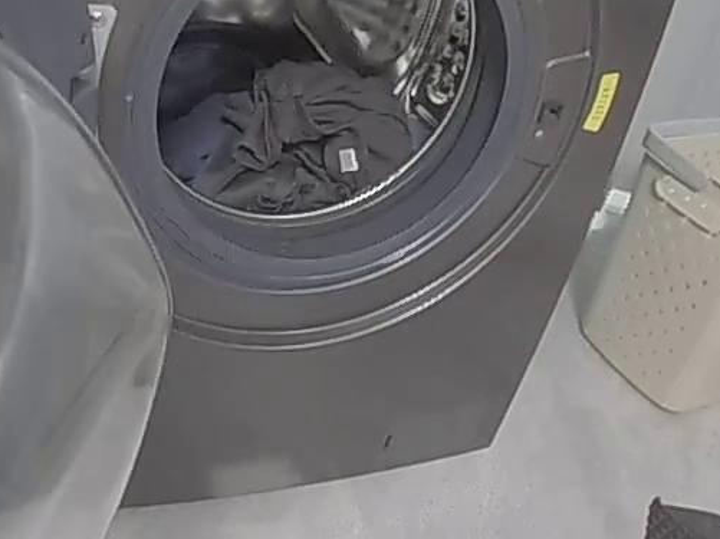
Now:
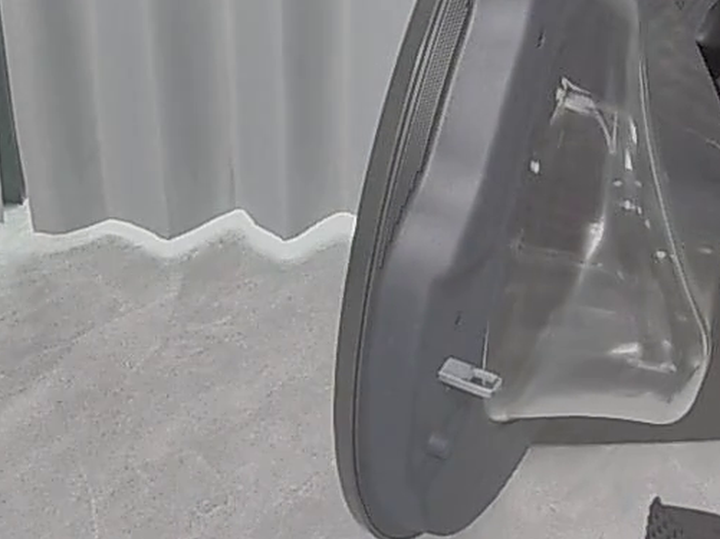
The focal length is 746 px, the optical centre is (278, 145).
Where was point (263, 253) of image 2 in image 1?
out of view
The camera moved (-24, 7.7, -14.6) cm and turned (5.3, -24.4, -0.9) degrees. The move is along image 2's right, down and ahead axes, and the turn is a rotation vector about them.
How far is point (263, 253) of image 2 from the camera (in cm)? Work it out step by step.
Match in image 1: out of view, so can't triangulate
Estimated depth ≈ 128.0 cm
